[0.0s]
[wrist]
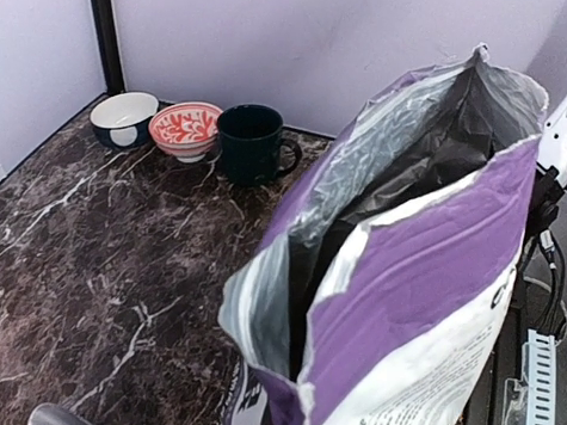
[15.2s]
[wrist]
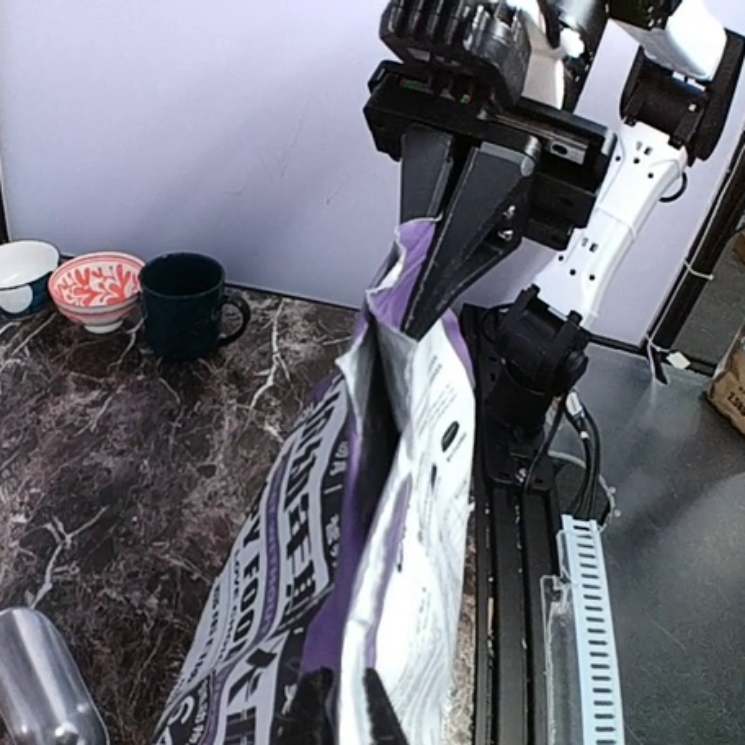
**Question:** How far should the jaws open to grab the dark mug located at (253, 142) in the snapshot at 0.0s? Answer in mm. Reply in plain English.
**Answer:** The dark mug located at (253, 142) in the snapshot at 0.0s: about 113 millimeters.

